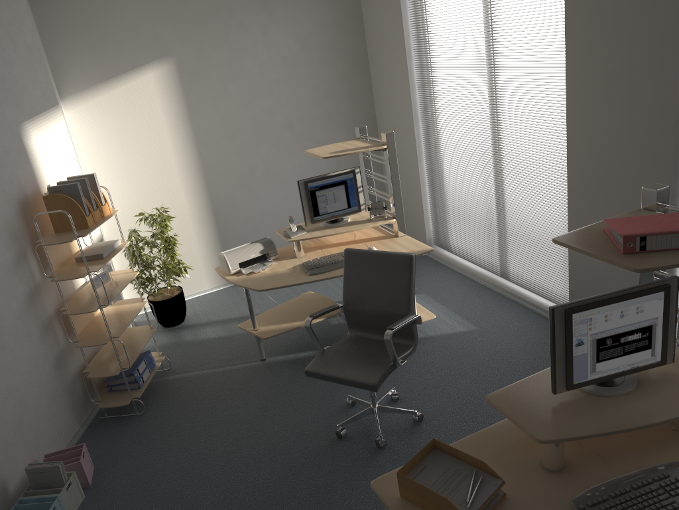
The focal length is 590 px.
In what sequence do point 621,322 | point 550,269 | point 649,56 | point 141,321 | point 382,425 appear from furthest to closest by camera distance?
point 141,321
point 550,269
point 382,425
point 649,56
point 621,322

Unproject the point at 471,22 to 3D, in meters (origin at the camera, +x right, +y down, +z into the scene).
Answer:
(1.06, -1.87, 4.75)

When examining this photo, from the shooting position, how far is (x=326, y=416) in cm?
390

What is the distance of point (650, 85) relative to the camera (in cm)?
322

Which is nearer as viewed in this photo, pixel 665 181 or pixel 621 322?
pixel 621 322

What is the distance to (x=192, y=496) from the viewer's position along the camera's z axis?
134 inches

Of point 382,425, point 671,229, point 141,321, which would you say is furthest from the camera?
point 141,321

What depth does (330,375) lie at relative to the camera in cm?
337

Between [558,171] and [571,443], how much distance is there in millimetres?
2381

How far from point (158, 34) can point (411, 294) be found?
11.5 feet

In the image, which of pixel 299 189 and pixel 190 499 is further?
pixel 299 189

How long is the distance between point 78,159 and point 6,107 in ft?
3.86

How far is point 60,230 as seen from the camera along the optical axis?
3931 mm

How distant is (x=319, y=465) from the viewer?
3472 millimetres

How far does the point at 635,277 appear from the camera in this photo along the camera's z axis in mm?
3703

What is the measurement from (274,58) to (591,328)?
4487 millimetres

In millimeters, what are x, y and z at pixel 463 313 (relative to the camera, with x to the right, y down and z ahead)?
(1034, 482, 4889)

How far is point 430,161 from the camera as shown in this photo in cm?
576

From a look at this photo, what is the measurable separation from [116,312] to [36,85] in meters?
1.72

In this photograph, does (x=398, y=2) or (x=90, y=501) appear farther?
(x=398, y=2)

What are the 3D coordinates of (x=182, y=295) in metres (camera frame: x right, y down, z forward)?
(-1.47, 0.38, 5.47)

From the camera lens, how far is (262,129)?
5912 millimetres

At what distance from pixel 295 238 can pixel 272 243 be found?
206 mm
